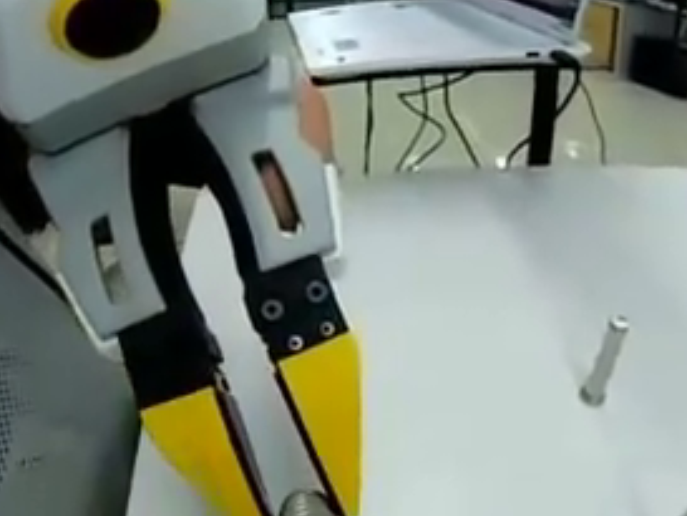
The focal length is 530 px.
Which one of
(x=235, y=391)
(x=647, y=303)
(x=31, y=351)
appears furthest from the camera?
(x=647, y=303)

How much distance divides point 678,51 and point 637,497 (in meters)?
4.98

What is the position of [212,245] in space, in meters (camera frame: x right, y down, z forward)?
(-0.111, -0.012, 0.444)

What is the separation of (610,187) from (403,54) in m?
0.27

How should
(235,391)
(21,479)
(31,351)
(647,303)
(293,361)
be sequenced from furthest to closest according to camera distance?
(647,303), (235,391), (31,351), (21,479), (293,361)

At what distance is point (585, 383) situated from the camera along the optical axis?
0.935 ft

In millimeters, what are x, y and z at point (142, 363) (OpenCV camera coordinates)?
(-51, 27, 127)

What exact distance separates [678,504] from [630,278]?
21.2 centimetres

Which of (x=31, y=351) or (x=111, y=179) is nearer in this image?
(x=111, y=179)

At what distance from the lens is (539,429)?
0.884 ft

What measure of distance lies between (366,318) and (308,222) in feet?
0.73

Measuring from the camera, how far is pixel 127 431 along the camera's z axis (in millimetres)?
275

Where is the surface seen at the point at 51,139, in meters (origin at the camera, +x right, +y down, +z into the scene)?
(-0.080, -0.035, 0.131)

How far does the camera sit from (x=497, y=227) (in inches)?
17.97

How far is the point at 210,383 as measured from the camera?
5.00 inches

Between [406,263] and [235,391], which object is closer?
[235,391]

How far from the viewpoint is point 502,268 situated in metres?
0.40

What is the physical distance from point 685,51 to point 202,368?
5.15m

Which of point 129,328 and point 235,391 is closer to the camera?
point 129,328

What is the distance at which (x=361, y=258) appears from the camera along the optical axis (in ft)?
1.38

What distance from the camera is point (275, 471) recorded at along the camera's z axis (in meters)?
0.25

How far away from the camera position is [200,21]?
0.12 m

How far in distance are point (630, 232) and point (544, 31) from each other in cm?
20.8
